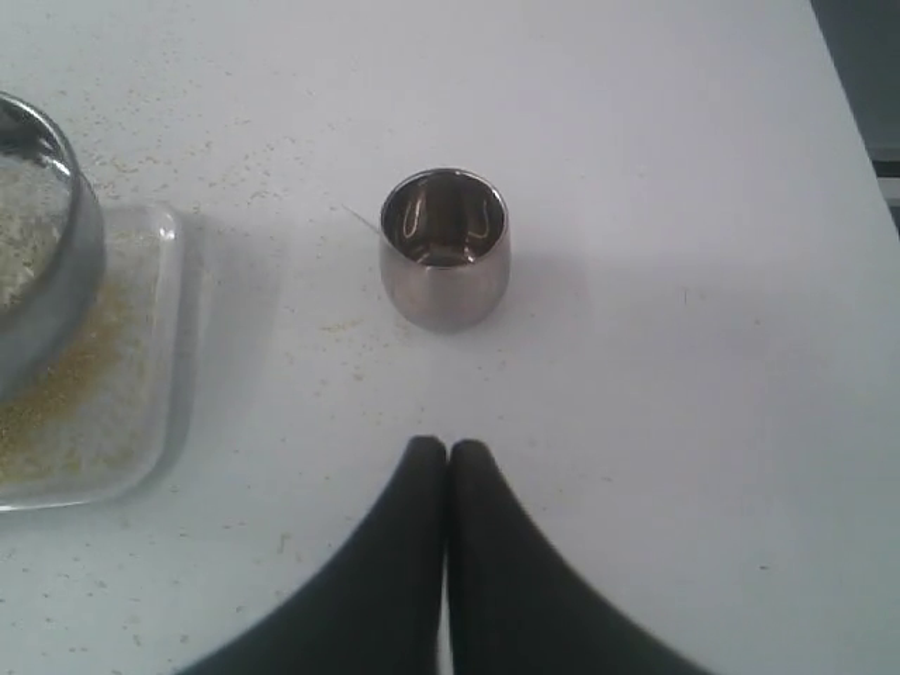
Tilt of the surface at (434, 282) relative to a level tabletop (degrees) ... 90 deg
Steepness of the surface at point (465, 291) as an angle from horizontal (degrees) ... 89 deg
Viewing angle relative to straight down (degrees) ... 29 deg
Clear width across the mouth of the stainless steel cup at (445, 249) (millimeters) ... 61 millimetres
